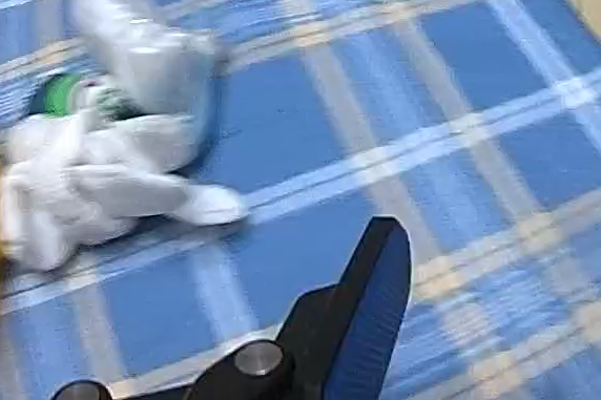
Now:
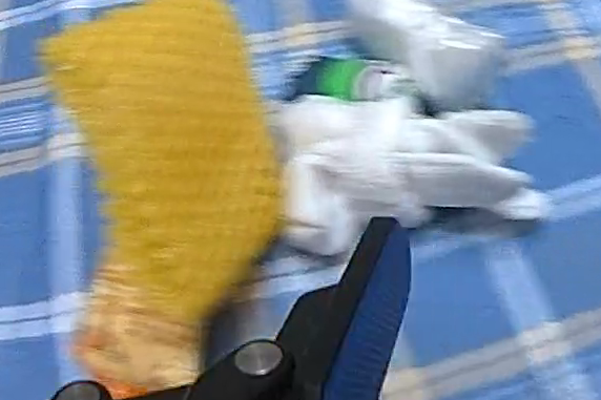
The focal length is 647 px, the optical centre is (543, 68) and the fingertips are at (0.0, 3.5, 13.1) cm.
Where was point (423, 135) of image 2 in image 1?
[101, 147]
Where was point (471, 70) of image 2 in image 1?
[162, 75]
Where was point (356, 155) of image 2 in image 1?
[38, 172]
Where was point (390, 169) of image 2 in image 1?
[63, 183]
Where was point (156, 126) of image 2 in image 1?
out of view
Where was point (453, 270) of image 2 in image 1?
[160, 279]
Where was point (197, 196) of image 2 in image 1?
out of view
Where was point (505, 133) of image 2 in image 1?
[161, 138]
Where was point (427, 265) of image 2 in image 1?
[135, 275]
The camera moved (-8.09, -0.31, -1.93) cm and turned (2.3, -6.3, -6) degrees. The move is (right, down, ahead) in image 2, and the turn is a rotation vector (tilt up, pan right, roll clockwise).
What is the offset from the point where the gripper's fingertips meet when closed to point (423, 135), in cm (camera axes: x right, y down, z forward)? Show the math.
Same point in image 1: (101, 147)
Lens distortion: too large to triangulate
Depth ~ 18.7 cm
Right of the camera = (x - centre x) * depth / focal length = (423 - 543) * 18.7 / 647 = -3.5 cm
Down from the camera = (y - centre y) * depth / focal length = (135 - 68) * 18.7 / 647 = 1.9 cm
From the fingertips = (right, down, depth) - fingertips = (-3.5, 1.9, 18.7) - (0.0, 3.5, 13.1) = (-3.5, -1.6, 5.6) cm
Would closing now pinch that exact spot? no
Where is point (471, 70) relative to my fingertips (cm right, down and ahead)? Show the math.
Same point in image 1: (162, 75)
Lens distortion: too large to triangulate
Depth ~ 22.3 cm
Right of the camera = (x - centre x) * depth / focal length = (471 - 543) * 22.3 / 647 = -2.5 cm
Down from the camera = (y - centre y) * depth / focal length = (70 - 68) * 22.3 / 647 = 0.1 cm
From the fingertips = (right, down, depth) - fingertips = (-2.5, 0.1, 22.3) - (0.0, 3.5, 13.1) = (-2.5, -3.4, 9.2) cm
Would closing now pinch that exact spot? no
